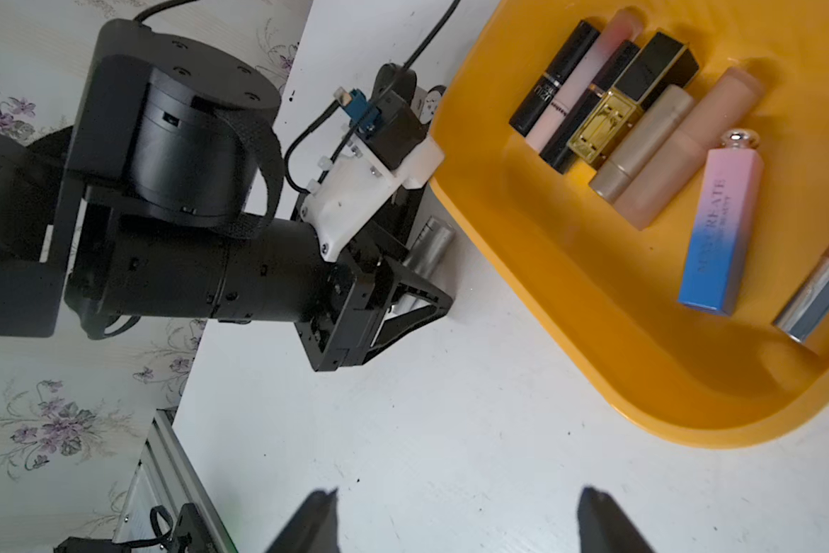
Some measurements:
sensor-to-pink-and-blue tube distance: 21.3 cm
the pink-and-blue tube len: 8.1 cm
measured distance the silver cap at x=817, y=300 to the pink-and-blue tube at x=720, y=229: 4.5 cm
